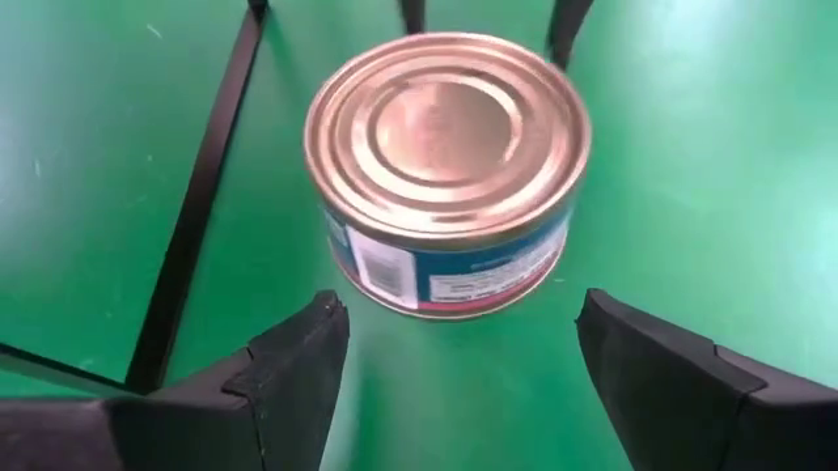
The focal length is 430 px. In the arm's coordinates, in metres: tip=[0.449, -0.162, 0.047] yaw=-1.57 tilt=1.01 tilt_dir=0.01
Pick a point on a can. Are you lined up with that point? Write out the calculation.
Can: pixel (447, 139)
Where the gripper would land, going straight down: (457, 355)
Gap right in the image ~ -0.003 m
Gap up in the image ~ 0.042 m
Image right, in the arm's axes = (cos(yaw), sin(yaw)) = (cos(-1.57), sin(-1.57)) = (0.001, -1.000)
Image up, in the arm's axes = (-sin(yaw), cos(yaw)) = (1.000, 0.001)
Move = gap right * image right + gap up * image up = -0.003 * (0.001, -1.000) + 0.042 * (1.000, 0.001) = (0.042, 0.003) m
Target = tip + move = (0.449, -0.162) + (0.042, 0.003) = (0.491, -0.159) m
Length of the move = sqrt(0.042**2 + 0.003**2) = 0.042 m
Lined up (within 0.02 m)? 0.042 >= 0.02, so no
